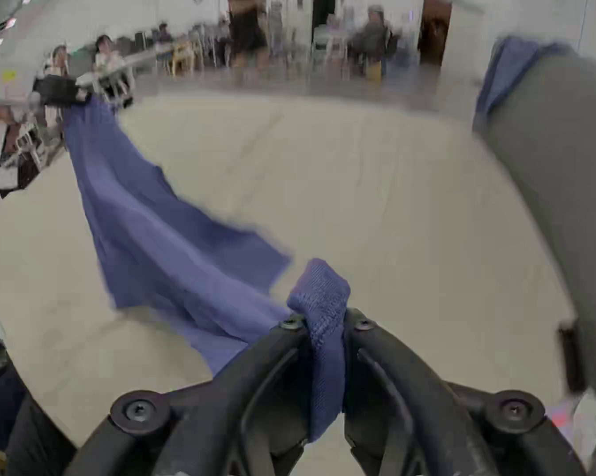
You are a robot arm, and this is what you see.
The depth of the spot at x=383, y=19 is 279 centimetres.
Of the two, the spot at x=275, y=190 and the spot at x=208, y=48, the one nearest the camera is the spot at x=275, y=190.
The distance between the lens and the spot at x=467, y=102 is 320 centimetres.
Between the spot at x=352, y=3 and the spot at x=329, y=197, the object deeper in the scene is the spot at x=352, y=3.
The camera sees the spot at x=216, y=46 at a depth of 377 centimetres.
